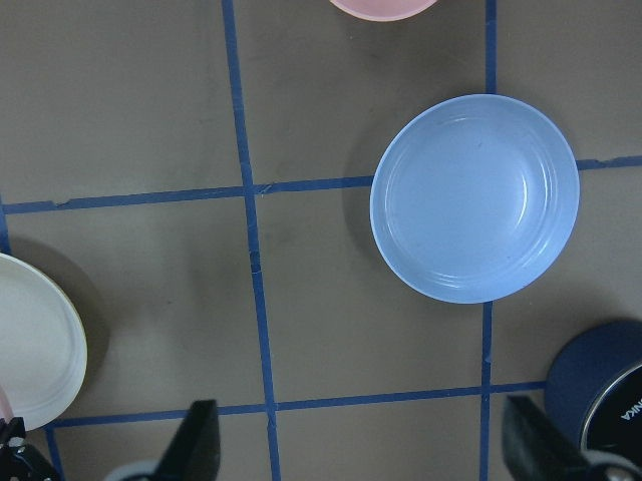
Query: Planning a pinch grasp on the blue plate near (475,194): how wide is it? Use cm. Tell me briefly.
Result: The real-world width of the blue plate near (475,194) is close to 20.0 centimeters.
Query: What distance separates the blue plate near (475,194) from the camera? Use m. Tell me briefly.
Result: Measured from the camera, the blue plate near (475,194) is 0.462 meters away.
